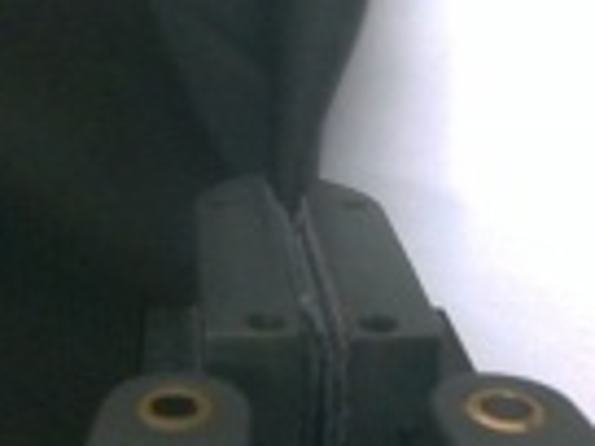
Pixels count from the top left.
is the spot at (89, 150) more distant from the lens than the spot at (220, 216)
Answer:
Yep.
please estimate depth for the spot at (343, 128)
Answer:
About 13.3 cm.
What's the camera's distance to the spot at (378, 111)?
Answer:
Around 13.5 cm.
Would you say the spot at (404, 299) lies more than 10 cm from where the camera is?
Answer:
Nope.
